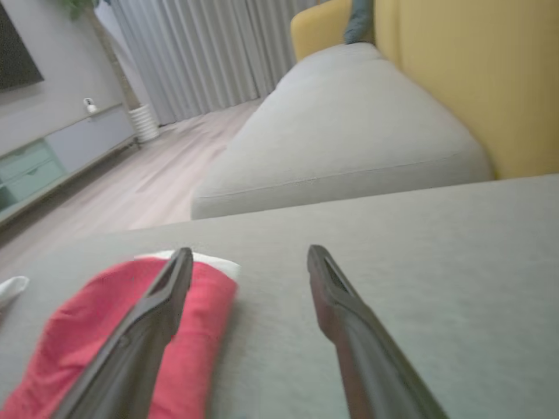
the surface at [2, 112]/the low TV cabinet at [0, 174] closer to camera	The low TV cabinet at [0, 174]
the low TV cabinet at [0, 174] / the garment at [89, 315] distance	7.4 feet
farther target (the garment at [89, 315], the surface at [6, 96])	The surface at [6, 96]
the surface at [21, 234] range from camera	5.7 feet
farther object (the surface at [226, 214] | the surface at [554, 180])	The surface at [226, 214]
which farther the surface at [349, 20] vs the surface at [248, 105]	The surface at [248, 105]
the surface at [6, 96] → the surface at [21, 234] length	3.9 feet
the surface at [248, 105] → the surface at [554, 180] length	10.8 feet
